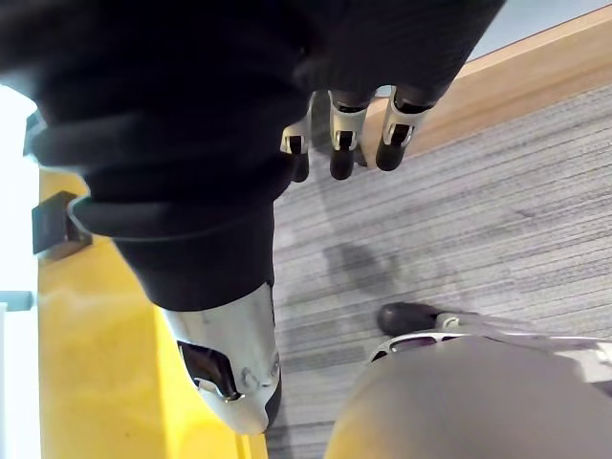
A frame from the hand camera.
depth at the surface at (519, 97) (centimetres)	51.3
straight-line distance the surface at (519, 97) to the floor at (496, 240) (centimetres)	25.5
measured depth of the floor at (496, 240) (centimetres)	54.5
the surface at (282, 338) z-depth (centimetres)	64.2
depth at the surface at (478, 118) (centimetres)	54.6
